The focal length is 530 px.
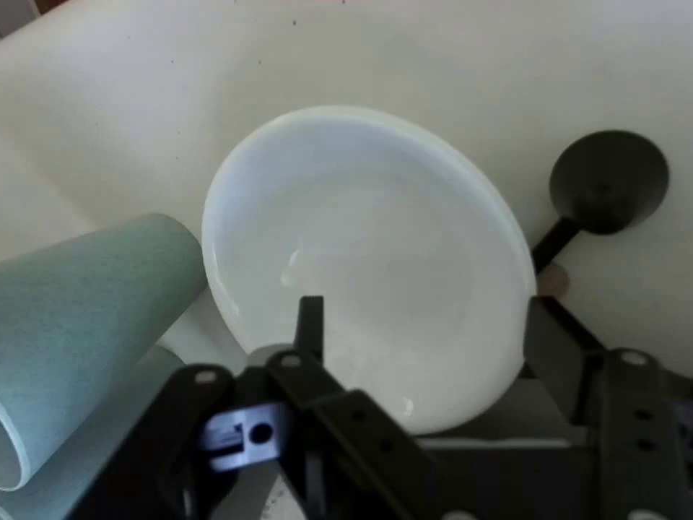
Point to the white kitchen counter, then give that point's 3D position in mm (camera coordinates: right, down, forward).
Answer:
(103,94), at (-123, -84, 264)

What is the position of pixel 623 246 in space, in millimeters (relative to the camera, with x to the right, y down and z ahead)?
(95, -5, 186)

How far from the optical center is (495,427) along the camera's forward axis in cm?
23.0

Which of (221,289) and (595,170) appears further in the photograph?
(221,289)

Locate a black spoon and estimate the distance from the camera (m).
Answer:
[608, 181], 0.165 m

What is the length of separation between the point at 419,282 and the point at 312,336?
0.083 metres

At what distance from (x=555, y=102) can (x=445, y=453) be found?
13.2cm

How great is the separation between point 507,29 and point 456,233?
68mm

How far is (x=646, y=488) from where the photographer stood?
0.075m

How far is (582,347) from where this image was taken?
5.23 inches

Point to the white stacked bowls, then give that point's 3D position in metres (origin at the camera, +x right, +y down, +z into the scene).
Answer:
(362, 239), at (0.006, -0.008, 0.213)

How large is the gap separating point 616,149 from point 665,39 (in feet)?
0.107

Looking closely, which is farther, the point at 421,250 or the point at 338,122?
the point at 421,250

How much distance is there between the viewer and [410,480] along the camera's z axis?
77mm

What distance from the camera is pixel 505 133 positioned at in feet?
0.616

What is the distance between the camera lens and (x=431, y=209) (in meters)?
0.192

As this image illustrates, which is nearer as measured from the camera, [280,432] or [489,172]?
[280,432]

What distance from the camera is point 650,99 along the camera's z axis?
0.540 feet

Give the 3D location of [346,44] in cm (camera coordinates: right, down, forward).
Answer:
(0.0, -8.0, 19.8)

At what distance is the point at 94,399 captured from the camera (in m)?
0.222
